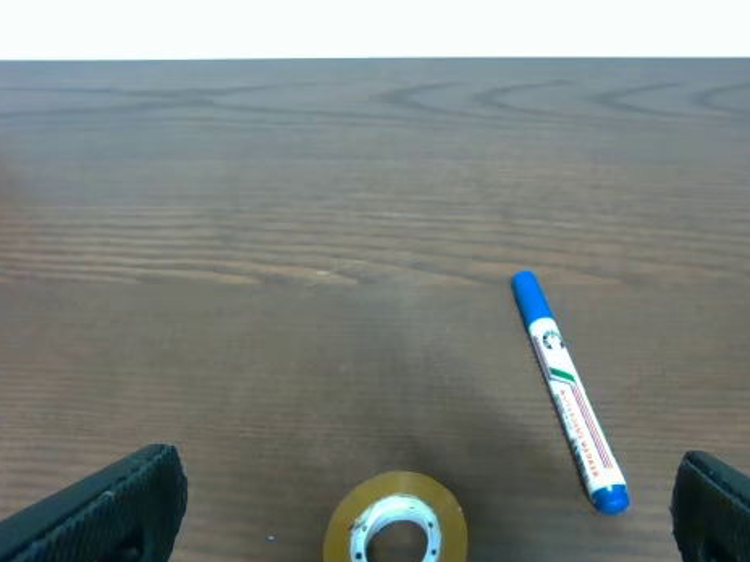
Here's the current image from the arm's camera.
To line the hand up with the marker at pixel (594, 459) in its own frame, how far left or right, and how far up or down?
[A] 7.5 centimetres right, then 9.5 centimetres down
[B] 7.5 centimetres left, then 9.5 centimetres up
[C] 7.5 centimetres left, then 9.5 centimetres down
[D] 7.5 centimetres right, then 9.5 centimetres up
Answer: [A] 7.5 centimetres right, then 9.5 centimetres down
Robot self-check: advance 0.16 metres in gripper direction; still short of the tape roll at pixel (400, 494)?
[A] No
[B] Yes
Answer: [A] No
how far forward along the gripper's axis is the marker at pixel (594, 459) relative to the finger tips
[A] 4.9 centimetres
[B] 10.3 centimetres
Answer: [B] 10.3 centimetres
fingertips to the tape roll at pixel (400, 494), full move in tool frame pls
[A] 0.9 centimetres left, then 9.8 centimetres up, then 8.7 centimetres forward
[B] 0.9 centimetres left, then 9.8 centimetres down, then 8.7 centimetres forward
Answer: [B] 0.9 centimetres left, then 9.8 centimetres down, then 8.7 centimetres forward
